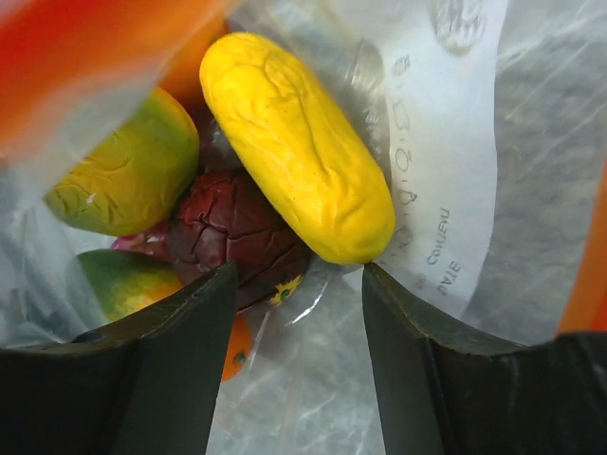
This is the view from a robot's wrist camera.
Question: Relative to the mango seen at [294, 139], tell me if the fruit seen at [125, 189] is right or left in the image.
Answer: left

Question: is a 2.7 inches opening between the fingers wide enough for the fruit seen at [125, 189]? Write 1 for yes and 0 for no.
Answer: 1

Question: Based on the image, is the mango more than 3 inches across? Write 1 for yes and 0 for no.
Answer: 0

